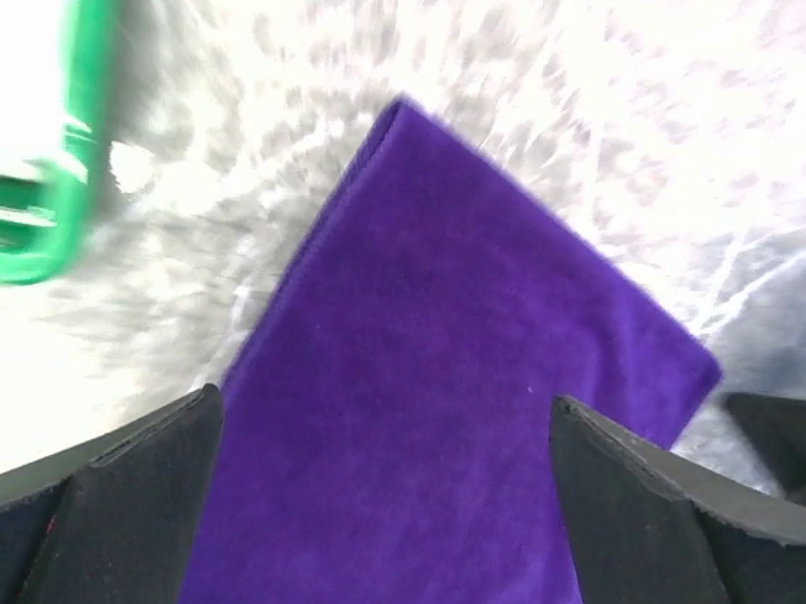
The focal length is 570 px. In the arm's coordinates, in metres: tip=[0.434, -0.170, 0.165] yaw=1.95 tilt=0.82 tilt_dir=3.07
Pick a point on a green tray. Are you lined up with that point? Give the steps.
Green tray: at (9, 230)
Spot straight below the gripper: (270, 328)
Offset right in the picture ≈ -0.096 m
Offset up in the picture ≈ 0.045 m
Picture right, in the arm's axes = (cos(yaw), sin(yaw)) = (cos(1.95), sin(1.95)) = (-0.370, 0.929)
Picture up, in the arm's axes = (-sin(yaw), cos(yaw)) = (-0.929, -0.370)
Move = offset right × picture right + offset up × picture up = -0.096 × (-0.370, 0.929) + 0.045 × (-0.929, -0.370) = (-0.006, -0.106) m
Target = tip + move = (0.434, -0.170) + (-0.006, -0.106) = (0.428, -0.276) m
Length of the move = √((-0.006)² + (-0.106)²) = 0.106 m
Lined up (within 0.02 m)? 0.106 ≥ 0.02, so no
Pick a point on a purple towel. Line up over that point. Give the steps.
Purple towel: at (381, 538)
Spot straight below the gripper: (270, 328)
Offset right in the picture ≈ 0.058 m
Offset up in the picture ≈ -0.123 m
Picture right, in the arm's axes = (cos(yaw), sin(yaw)) = (cos(1.95), sin(1.95)) = (-0.370, 0.929)
Picture up, in the arm's axes = (-sin(yaw), cos(yaw)) = (-0.929, -0.370)
Move = offset right × picture right + offset up × picture up = 0.058 × (-0.370, 0.929) + (-0.123) × (-0.929, -0.370) = (0.093, 0.099) m
Target = tip + move = (0.434, -0.170) + (0.093, 0.099) = (0.527, -0.071) m
Length of the move = √(0.093² + 0.099²) = 0.136 m
Already lined up (within 0.02 m)? 0.136 ≥ 0.02, so no
